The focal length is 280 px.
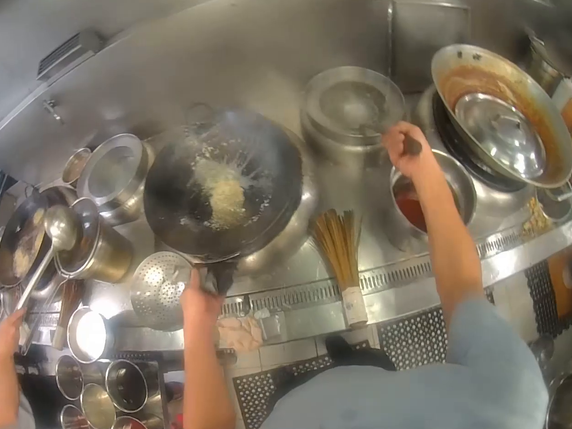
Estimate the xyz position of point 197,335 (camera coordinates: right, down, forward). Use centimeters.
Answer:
(-15.7, 22.1, 45.9)

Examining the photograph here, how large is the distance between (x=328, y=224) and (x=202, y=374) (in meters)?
0.481

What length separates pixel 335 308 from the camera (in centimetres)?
68.2

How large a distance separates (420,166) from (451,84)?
0.505 metres

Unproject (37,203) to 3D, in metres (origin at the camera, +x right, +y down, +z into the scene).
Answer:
(-1.031, -0.055, 0.833)

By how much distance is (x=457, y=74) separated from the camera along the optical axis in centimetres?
71.2

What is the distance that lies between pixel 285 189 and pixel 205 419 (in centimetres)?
54.5

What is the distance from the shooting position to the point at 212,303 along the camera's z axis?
51.7 cm

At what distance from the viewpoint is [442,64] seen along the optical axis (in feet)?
2.224

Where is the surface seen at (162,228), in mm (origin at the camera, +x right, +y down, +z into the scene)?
(-320, 35, 683)

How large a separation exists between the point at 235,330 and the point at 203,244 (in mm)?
238

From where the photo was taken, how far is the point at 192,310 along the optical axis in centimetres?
48.6

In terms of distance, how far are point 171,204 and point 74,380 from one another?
0.725 m

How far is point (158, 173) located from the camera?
76.1cm

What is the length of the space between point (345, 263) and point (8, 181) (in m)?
2.085

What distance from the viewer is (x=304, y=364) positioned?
1272mm

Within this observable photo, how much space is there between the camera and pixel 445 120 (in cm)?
75.8

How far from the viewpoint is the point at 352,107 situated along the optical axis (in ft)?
2.626
